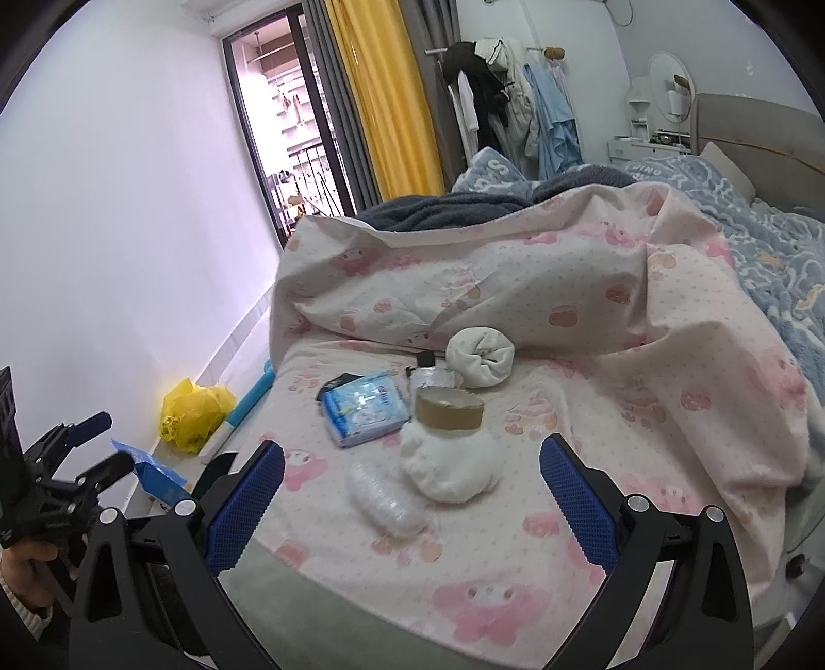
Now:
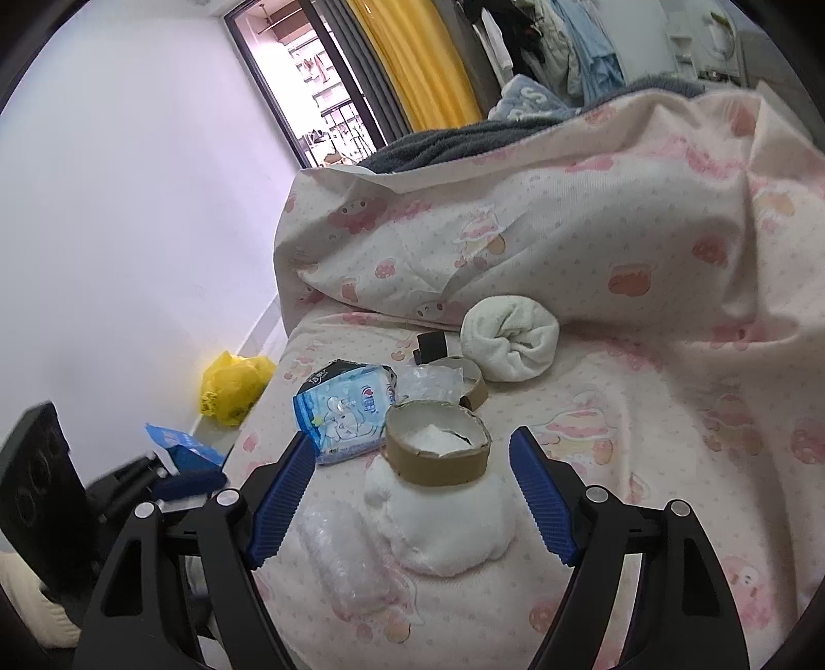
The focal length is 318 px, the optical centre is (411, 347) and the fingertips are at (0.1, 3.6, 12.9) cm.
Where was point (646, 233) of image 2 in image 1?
[575, 286]
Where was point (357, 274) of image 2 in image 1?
[356, 309]
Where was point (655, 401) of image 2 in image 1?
[585, 394]
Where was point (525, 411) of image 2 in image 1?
[493, 404]
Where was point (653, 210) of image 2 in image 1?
[580, 271]
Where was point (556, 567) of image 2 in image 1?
[533, 492]
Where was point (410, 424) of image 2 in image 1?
[435, 395]
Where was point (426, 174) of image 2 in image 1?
[420, 237]
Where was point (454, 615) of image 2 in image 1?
[469, 532]
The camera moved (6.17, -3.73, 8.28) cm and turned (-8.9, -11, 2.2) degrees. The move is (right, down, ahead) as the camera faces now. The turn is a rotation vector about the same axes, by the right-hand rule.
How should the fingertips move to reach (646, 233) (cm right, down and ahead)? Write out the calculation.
Match in image 1: (575, 286)
Lens distortion: too large to triangulate
Depth by eye ≈ 13.7 cm
Right of the camera ≈ 13.6 cm
Down from the camera ≈ -6.6 cm
From the fingertips = (right, down, depth) - fingertips = (13.6, -6.6, 13.7) - (0.1, 3.6, 12.9) = (13.5, -10.2, 0.8) cm
Between the fingers? no
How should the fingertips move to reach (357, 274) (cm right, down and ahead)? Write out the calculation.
Match in image 1: (356, 309)
Lens distortion: small
With the camera's turn undone = (356, 309) rotated by (8.9, 11, -2.2) degrees = (415, 259)
Disparity in x = 415 - 357 = 58 px
Pixels from centre = 415 - 411 = 4 px
Depth = (focal length * move right - pixels from centre * move ahead) / disparity = (318 * 6.17 - 4 * 8.28) / 58 = (1962.06 - 33.12) / 58 = 1928.94 / 58 = 33.3 cm
Right of the camera ≈ -5.9 cm
Down from the camera ≈ -7.9 cm
From the fingertips = (right, down, depth) - fingertips = (-5.9, -7.9, 33.3) - (0.1, 3.6, 12.9) = (-6.0, -11.5, 20.4) cm
Between the fingers? no
